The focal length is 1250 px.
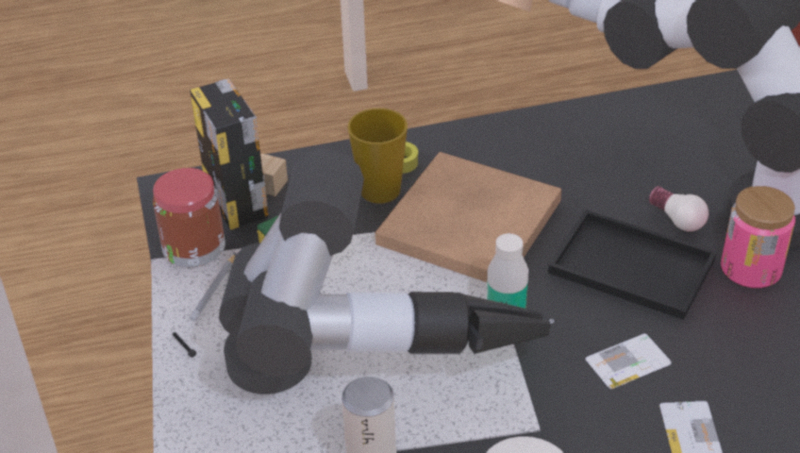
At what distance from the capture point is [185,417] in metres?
1.41

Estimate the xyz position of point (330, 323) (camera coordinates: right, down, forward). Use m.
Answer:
(-0.072, 0.100, 1.291)

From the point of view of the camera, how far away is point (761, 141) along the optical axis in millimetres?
1534

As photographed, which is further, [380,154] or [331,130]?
[331,130]

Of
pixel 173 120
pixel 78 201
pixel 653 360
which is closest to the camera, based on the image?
pixel 653 360

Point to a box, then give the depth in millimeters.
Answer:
[230, 151], 1574 millimeters

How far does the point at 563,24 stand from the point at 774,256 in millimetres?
2159

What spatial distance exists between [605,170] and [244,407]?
0.62 meters

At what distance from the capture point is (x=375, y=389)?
1.26m

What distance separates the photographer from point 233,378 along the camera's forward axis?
1438 millimetres

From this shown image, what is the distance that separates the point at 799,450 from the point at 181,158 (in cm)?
208.8

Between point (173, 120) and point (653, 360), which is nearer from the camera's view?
point (653, 360)

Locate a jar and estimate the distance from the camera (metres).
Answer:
[188,217], 1.536 metres

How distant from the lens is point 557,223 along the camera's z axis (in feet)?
5.41

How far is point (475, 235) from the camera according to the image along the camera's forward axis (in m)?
1.60

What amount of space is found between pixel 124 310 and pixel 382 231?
129.8cm

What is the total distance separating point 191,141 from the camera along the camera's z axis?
126.18 inches

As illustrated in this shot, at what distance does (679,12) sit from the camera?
1584mm

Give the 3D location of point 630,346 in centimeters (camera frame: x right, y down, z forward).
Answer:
(27.4, 14.3, 148.0)
